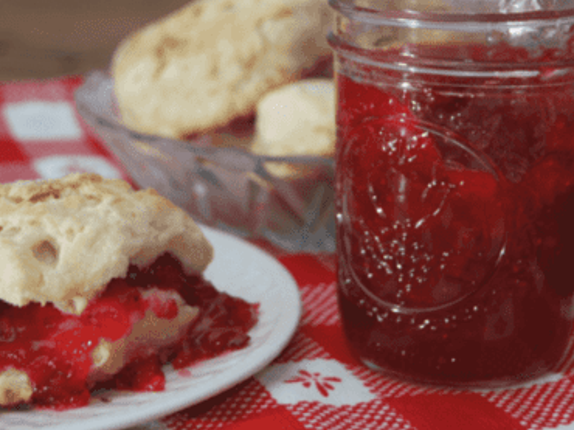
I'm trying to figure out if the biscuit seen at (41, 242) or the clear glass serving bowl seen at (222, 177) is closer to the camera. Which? biscuit
